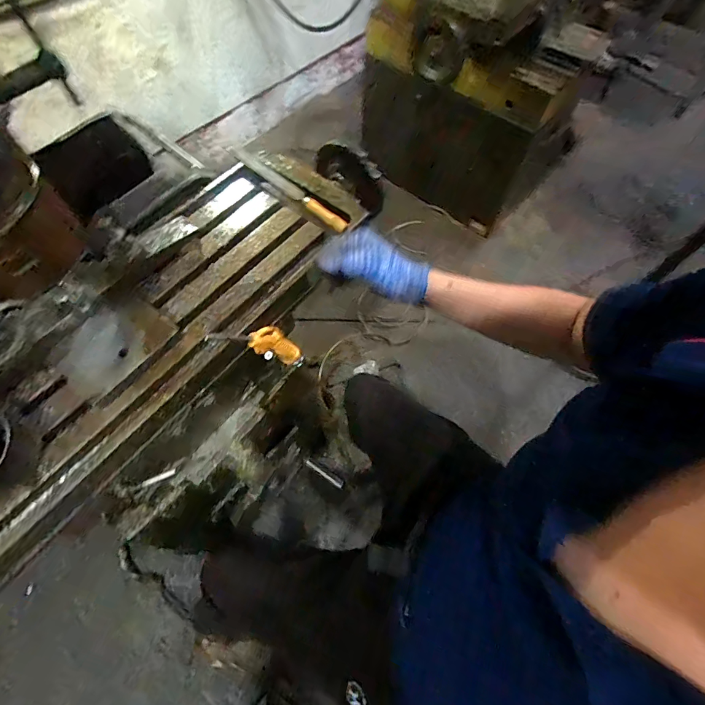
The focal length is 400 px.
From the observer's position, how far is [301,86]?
2035 mm

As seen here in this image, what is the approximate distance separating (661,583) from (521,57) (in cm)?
153.7

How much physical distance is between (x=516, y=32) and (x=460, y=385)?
1.064 metres

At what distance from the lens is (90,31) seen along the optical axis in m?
1.273

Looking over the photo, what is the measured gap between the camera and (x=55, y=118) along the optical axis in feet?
4.679

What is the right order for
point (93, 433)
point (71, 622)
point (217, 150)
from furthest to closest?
point (217, 150) > point (71, 622) > point (93, 433)

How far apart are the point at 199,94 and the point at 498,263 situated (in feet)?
4.989

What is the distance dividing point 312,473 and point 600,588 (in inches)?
44.93

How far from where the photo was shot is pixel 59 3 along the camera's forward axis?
3.862 feet

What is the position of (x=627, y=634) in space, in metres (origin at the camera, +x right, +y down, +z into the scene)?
(0.123, 0.126, 0.178)

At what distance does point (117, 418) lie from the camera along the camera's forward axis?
0.482 meters

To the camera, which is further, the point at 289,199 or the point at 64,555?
the point at 64,555

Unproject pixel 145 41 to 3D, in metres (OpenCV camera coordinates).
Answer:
(-0.740, -1.114, 1.421)

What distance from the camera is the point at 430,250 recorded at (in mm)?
1871

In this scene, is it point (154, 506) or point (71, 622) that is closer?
point (154, 506)

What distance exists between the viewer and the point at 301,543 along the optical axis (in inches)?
46.54

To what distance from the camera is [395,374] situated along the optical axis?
1.282 meters

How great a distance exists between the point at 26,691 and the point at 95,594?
0.246 meters

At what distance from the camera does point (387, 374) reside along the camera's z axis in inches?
50.12

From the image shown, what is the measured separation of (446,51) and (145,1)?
1.018 meters

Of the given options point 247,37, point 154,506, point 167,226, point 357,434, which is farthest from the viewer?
point 247,37

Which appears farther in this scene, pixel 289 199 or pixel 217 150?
pixel 217 150

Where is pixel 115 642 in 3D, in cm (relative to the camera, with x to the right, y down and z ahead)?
(-64.5, 79.0, 108.1)
